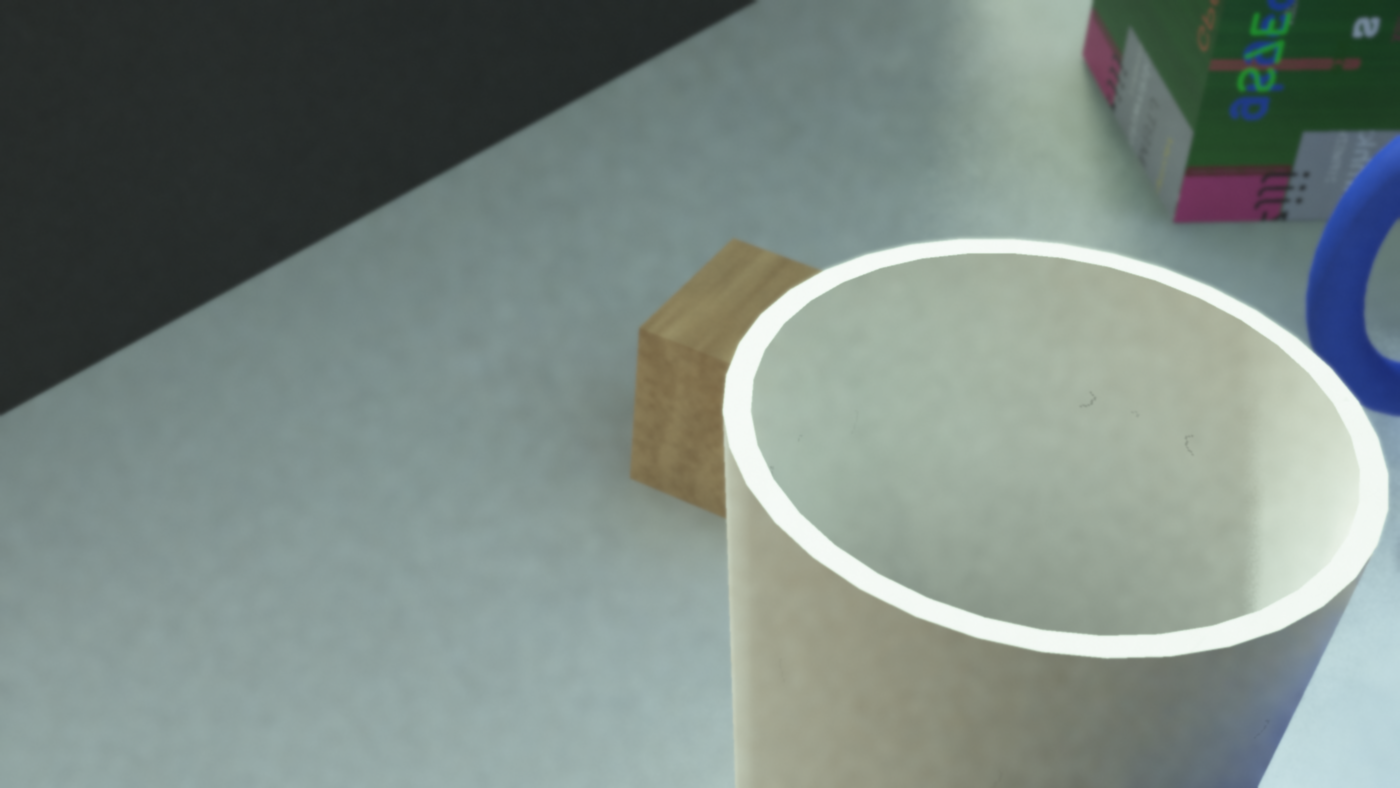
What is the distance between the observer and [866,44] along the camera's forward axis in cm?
53.9

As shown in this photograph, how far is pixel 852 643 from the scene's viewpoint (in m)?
0.226

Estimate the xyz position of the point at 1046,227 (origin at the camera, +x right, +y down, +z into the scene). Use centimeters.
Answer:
(7.5, -3.6, 48.0)

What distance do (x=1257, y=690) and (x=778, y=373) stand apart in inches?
2.58

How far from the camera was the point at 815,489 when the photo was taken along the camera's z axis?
0.904 ft

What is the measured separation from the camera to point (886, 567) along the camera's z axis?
29.2 cm

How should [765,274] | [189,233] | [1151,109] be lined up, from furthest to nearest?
1. [1151,109]
2. [189,233]
3. [765,274]

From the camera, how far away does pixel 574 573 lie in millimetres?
382

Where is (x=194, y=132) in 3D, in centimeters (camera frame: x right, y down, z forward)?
(-9.5, -4.9, 41.4)

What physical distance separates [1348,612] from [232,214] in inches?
8.76

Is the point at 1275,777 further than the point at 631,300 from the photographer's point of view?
No

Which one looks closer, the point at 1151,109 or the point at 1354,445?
the point at 1354,445

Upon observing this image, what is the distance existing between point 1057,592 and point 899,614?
0.263 ft

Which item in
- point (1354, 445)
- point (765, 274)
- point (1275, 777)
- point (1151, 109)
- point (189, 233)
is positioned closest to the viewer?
point (1354, 445)

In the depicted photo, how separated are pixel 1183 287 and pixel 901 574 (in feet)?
0.182

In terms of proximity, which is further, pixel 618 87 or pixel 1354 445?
pixel 618 87

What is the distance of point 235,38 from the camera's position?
0.412m

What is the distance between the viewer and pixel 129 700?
352mm

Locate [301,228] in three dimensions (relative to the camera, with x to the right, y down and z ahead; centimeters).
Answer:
(-8.1, -3.4, 45.1)

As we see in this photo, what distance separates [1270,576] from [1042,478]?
35 mm

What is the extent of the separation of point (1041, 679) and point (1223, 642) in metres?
0.018

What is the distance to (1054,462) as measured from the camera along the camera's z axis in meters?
0.284

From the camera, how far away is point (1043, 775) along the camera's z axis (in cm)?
22.8
